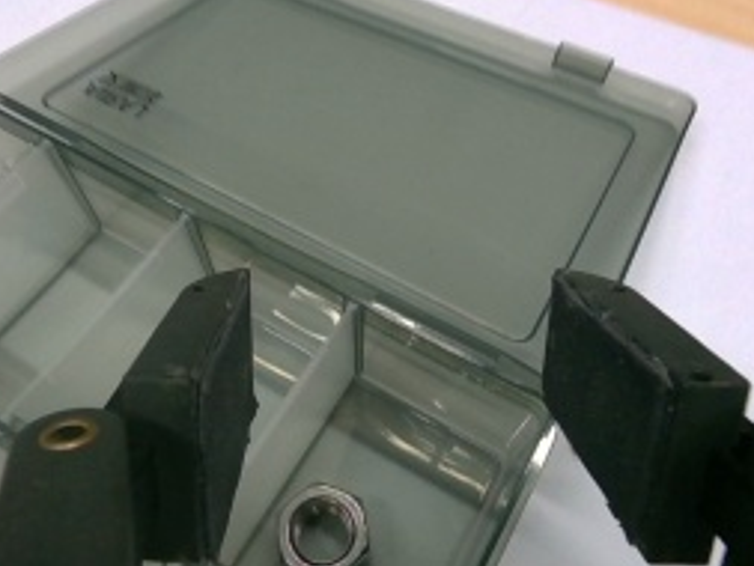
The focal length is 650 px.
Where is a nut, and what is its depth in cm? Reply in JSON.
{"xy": [326, 549], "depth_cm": 15.5}
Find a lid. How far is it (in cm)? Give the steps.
Pixel: (439, 153)
Opposite edges: (54, 29), (639, 232)
Apparent size = sqrt((639 - 54)^2 + (232 - 29)^2) = 619 px
Physical size: about 21.4 cm
Depth = focal length * physical size / apparent size = 650 * 21.4 / 619 = 22.5 cm
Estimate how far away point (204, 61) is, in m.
0.242
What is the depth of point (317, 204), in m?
0.207
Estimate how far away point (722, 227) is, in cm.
20.5
